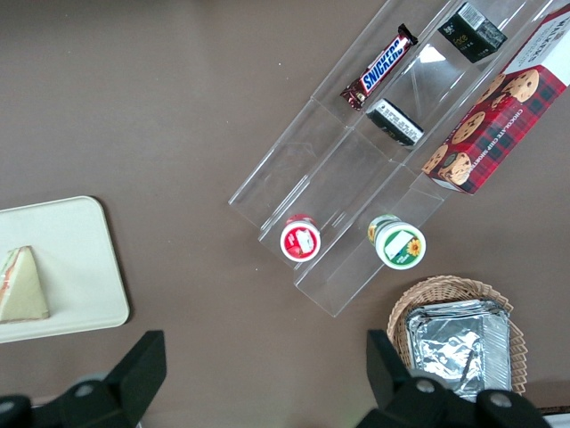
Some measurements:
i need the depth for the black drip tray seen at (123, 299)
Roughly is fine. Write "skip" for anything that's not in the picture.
skip

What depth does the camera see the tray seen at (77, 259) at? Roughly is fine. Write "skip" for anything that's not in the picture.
65 cm

